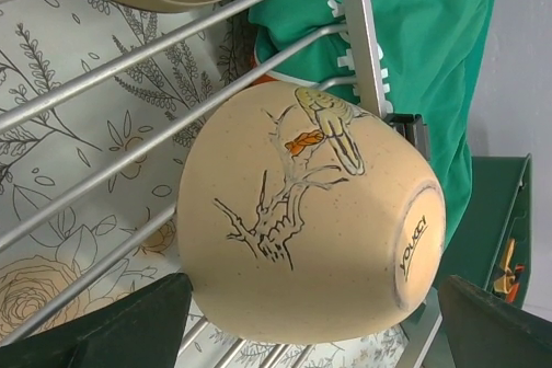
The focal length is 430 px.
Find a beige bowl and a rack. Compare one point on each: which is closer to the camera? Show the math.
Beige bowl: at (311, 208), depth ~ 12.7 cm
Rack: at (358, 24), depth ~ 16.8 cm
Compare the depths: 12.7 < 16.8
Answer: beige bowl
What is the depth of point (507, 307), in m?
0.111
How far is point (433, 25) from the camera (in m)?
0.224
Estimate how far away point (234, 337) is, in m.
0.247
